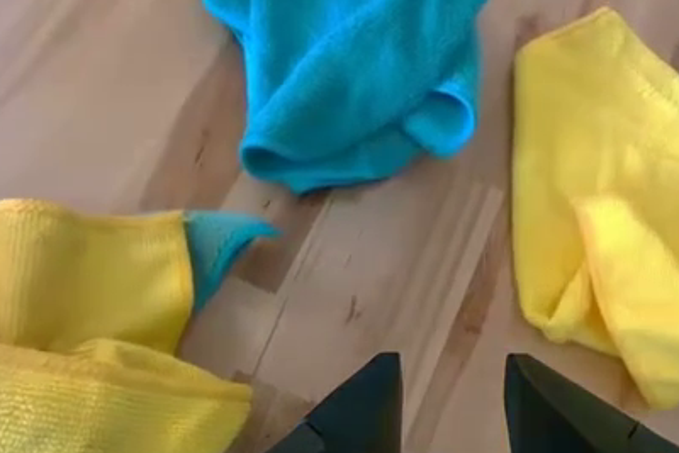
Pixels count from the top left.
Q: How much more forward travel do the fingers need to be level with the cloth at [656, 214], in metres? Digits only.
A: 0.217
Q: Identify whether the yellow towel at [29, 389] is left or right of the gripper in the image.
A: left
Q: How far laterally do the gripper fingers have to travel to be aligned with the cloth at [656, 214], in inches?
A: right: 5.2
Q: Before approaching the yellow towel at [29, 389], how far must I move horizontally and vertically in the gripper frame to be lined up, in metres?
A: left: 0.125 and down: 0.030
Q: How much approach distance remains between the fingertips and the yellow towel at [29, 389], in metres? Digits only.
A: 0.047
